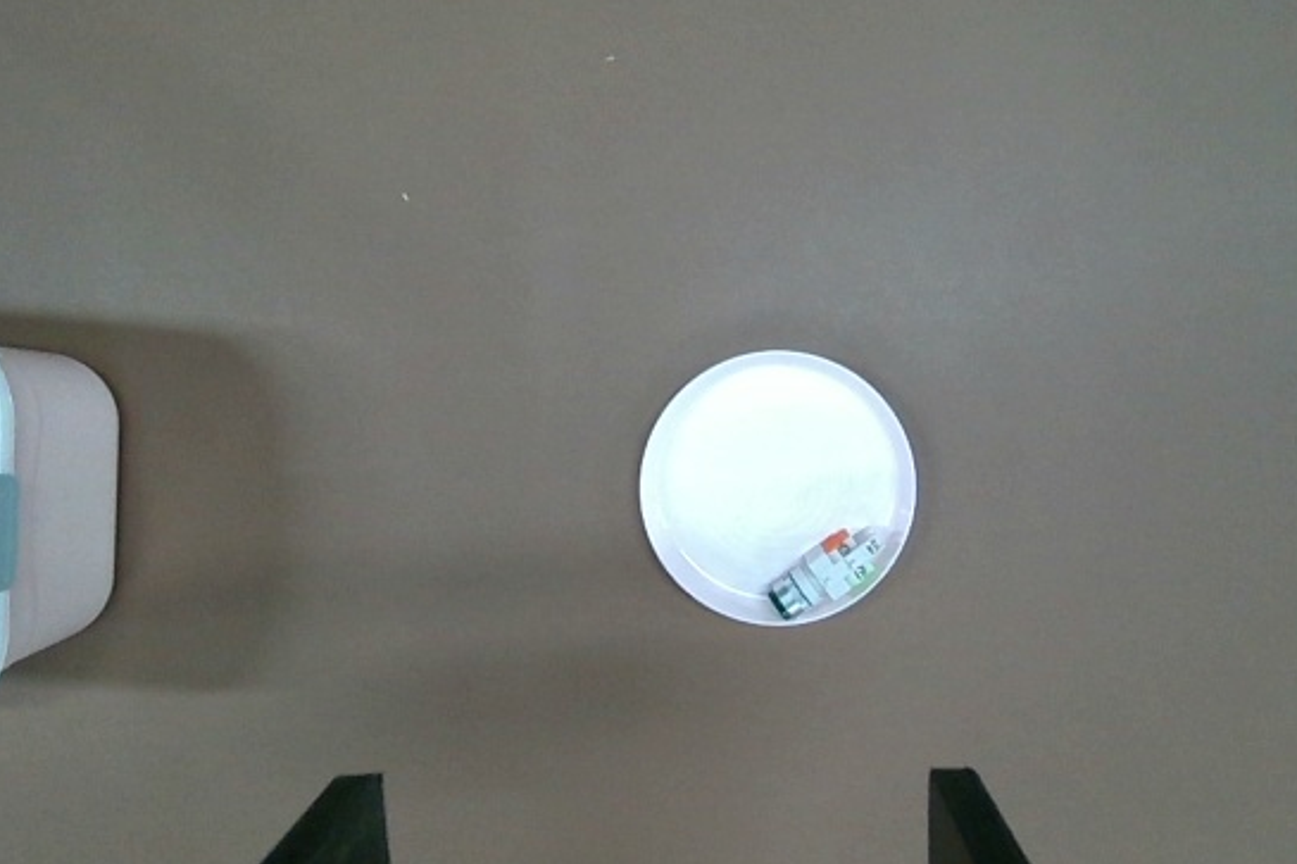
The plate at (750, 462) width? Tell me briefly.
The width across the plate at (750, 462) works out to 18.6 centimeters.

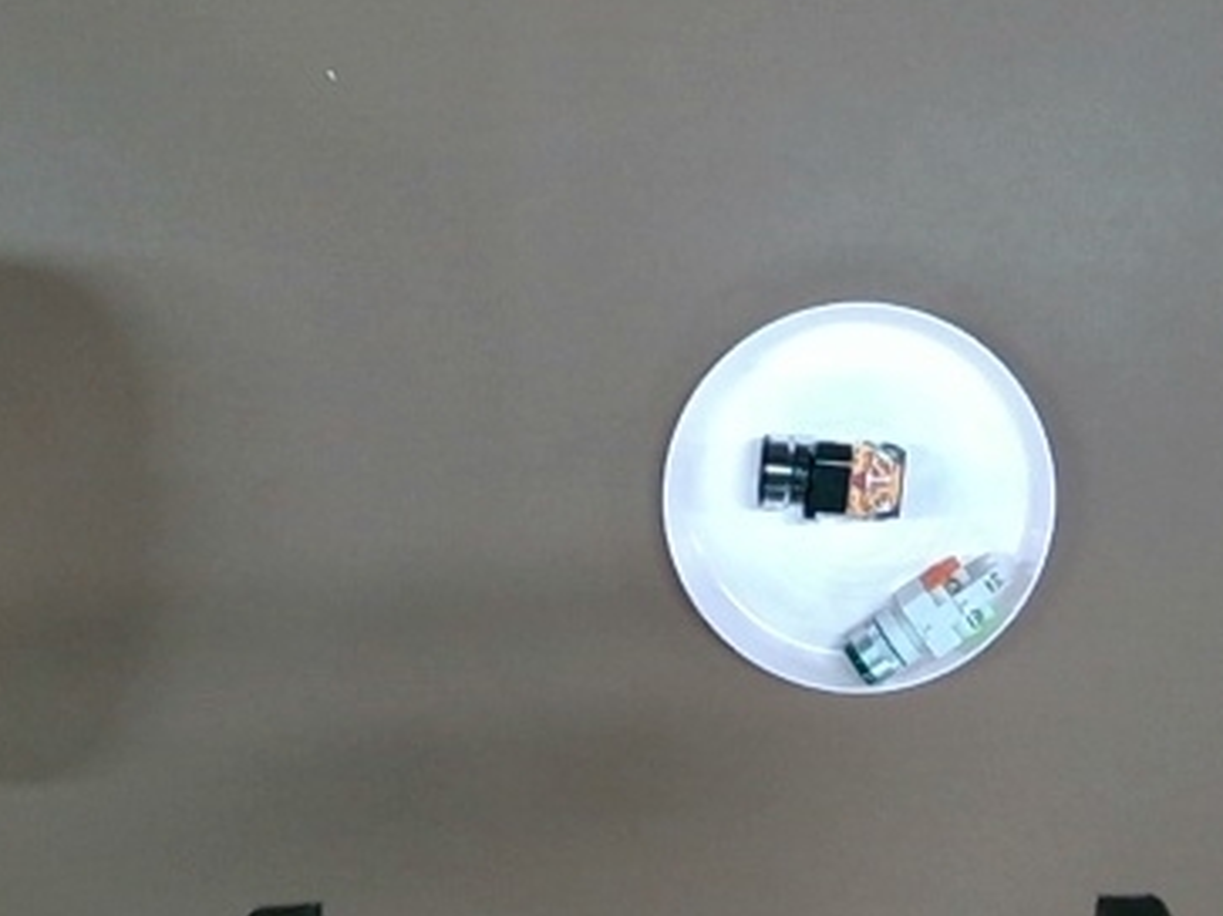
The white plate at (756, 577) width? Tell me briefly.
The width across the white plate at (756, 577) works out to 18.7 centimeters.

